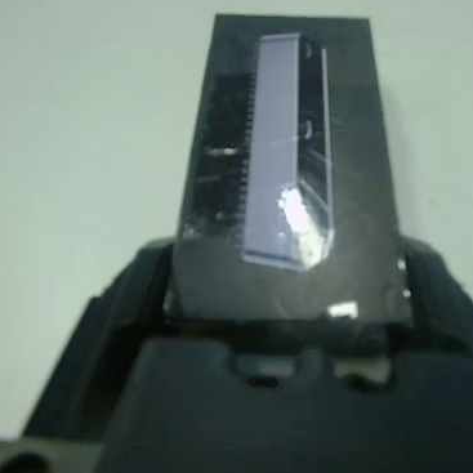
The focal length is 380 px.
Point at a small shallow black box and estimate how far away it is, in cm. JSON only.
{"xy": [288, 231], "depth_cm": 9.3}
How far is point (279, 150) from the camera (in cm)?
10.3
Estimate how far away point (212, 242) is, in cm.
9.2
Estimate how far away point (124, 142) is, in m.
0.169
